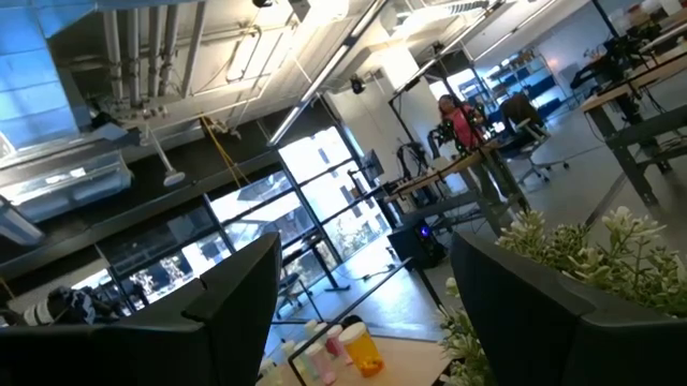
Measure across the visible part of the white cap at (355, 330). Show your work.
True size: about 4.5 cm
Edge pixels: (340, 342), (364, 324)
Size in the image = sqrt((364 - 340)^2 + (342 - 324)^2) = 30 px
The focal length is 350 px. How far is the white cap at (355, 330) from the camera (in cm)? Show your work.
Distance = focal length * true size / size in the image = 350 * 4.5 / 30 = 52.5 cm
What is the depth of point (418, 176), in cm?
370.1
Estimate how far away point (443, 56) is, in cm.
442.5
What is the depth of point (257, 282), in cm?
8.3
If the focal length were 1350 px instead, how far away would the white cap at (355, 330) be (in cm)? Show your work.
Distance = focal length * true size / size in the image = 1350 * 4.5 / 30 = 202.5 cm
